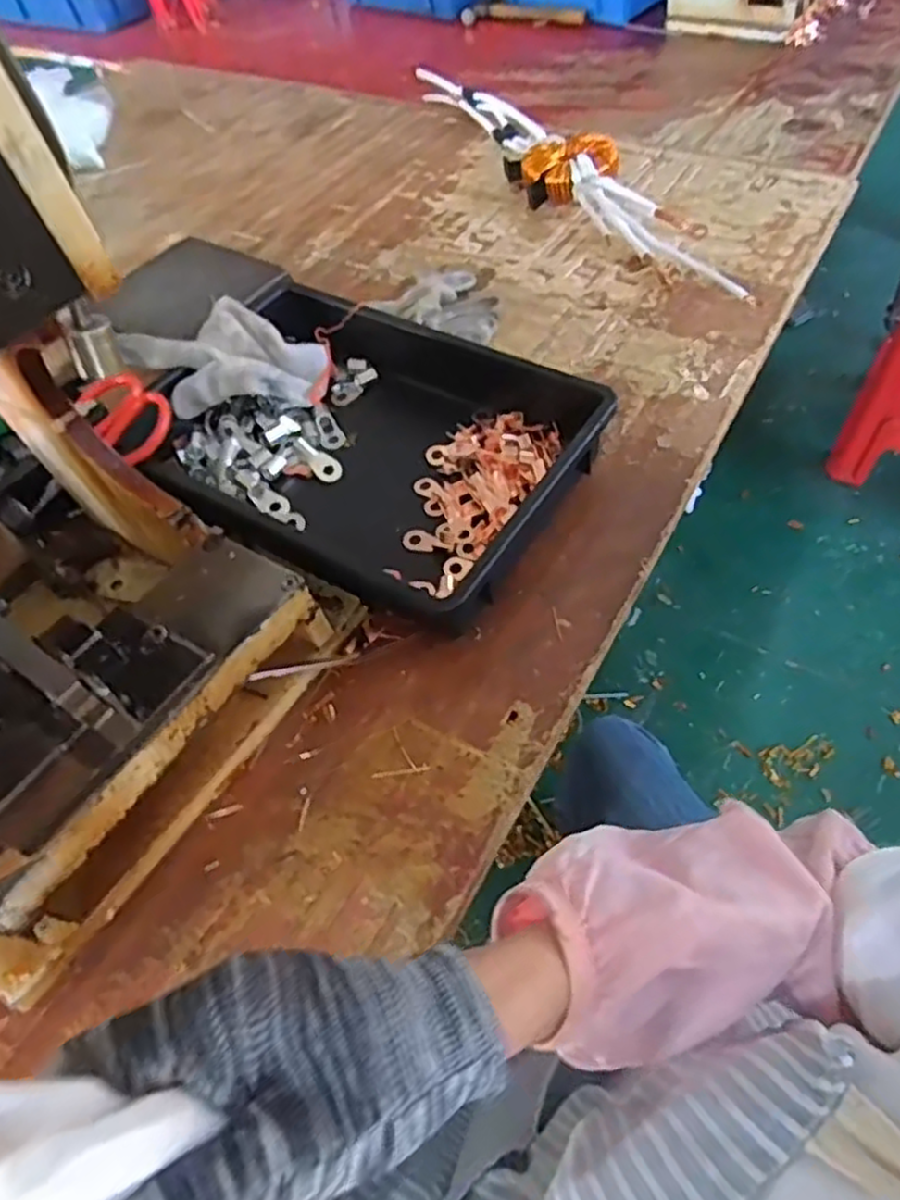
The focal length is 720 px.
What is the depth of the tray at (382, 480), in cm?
60.4
